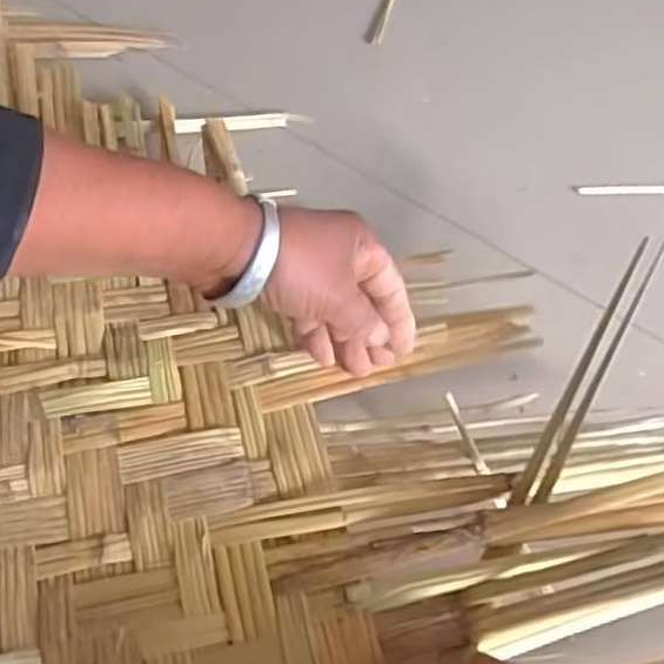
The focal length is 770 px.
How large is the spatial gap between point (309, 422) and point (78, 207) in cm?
20.1

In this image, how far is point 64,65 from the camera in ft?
2.043

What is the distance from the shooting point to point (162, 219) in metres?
0.339

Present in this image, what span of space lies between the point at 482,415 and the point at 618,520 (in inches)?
4.60

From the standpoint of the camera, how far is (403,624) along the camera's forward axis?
0.400 metres

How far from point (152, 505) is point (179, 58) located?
0.408 meters

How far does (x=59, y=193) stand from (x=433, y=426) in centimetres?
26.8

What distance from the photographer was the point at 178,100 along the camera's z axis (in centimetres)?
62.7

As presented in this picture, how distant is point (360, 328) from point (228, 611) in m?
0.161

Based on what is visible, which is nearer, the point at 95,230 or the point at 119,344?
the point at 95,230

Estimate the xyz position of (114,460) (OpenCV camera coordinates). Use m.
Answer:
(-0.127, 0.073, 0.446)

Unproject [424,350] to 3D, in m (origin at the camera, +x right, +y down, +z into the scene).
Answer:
(0.055, 0.010, 0.478)

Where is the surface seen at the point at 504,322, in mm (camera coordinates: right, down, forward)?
(106, -8, 494)

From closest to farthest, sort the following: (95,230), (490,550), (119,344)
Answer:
1. (95,230)
2. (490,550)
3. (119,344)

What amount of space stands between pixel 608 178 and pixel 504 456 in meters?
0.300

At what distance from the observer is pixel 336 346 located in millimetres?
470

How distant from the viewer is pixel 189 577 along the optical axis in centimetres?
41.5

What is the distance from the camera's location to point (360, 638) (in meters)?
0.400

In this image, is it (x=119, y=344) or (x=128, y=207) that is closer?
(x=128, y=207)

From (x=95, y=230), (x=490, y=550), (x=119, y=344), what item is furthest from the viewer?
(x=119, y=344)

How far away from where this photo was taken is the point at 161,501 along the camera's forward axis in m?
0.434

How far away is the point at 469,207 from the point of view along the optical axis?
618 mm
